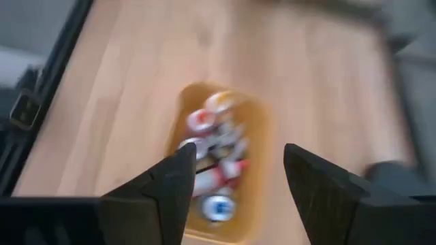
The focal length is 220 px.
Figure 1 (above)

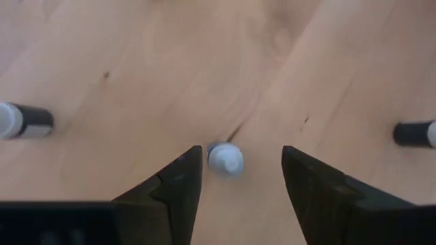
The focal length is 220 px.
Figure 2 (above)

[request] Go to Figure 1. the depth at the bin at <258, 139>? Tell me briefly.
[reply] Looks like 0.350 m.
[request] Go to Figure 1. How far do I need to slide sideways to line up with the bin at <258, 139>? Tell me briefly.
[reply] Looks like 0.055 m right.
